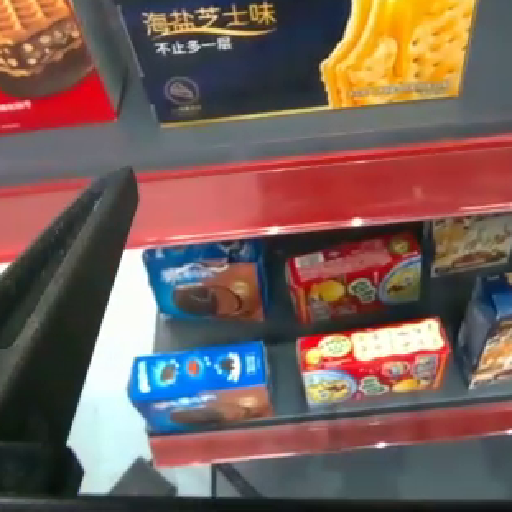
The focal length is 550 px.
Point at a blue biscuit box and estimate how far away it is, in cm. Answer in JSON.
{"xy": [196, 387], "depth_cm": 49.5}
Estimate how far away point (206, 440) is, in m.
0.55
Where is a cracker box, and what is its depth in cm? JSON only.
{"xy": [295, 17], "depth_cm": 22.9}
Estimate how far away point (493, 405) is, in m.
0.56
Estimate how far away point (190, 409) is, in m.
0.52
